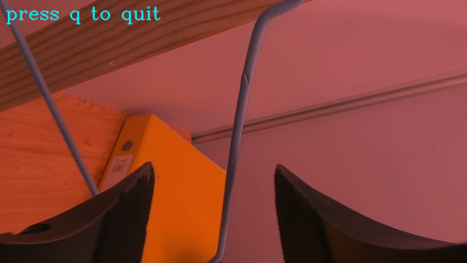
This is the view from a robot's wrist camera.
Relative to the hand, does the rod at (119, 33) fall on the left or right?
left
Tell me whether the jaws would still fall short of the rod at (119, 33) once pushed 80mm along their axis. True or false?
true
